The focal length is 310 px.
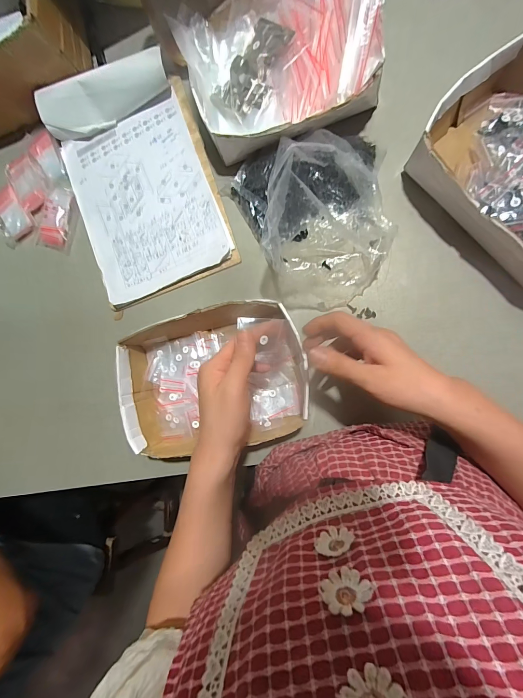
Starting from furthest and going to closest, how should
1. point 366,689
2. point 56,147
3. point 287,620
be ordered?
point 56,147 → point 287,620 → point 366,689

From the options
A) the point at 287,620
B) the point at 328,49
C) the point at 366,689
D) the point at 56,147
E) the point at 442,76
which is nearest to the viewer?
the point at 366,689

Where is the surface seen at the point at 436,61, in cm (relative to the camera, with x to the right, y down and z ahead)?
(24.5, -40.2, 43.3)

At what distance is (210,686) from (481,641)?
0.451 ft

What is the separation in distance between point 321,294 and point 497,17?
445 millimetres

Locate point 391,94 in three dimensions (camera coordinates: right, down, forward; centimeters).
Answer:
(18.4, -35.9, 43.8)

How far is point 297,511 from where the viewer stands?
245mm

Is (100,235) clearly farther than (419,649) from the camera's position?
Yes

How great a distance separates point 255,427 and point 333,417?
0.110 meters

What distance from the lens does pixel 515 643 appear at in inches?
5.48

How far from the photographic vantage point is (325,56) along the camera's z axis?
0.388m

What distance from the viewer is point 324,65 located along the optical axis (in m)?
0.390

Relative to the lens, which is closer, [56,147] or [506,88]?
[506,88]

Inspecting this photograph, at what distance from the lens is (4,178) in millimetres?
506

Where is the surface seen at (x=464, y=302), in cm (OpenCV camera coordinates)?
(26.9, -6.1, 41.0)

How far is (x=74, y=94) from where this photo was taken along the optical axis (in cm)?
45.5

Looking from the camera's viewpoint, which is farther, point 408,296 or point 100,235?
point 100,235

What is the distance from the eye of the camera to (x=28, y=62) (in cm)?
42.8

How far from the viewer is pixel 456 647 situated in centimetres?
14.2

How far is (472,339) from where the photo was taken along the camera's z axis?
40.8 centimetres

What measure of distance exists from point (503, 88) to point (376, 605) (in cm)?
58.8

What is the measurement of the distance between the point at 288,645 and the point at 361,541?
72 mm

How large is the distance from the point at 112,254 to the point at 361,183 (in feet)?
1.233
